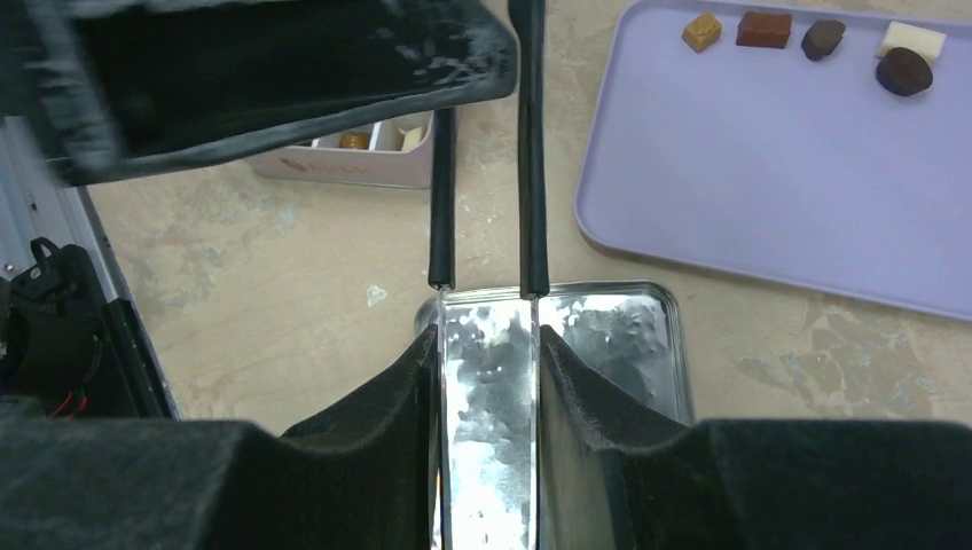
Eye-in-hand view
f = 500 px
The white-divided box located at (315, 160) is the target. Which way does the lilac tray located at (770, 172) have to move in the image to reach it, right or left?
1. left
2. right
1. left
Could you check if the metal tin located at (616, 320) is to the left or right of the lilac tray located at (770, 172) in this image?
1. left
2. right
1. left
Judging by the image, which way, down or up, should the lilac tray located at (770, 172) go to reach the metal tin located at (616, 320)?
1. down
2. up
1. down
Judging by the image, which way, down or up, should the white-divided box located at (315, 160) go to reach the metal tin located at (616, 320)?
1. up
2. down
2. down
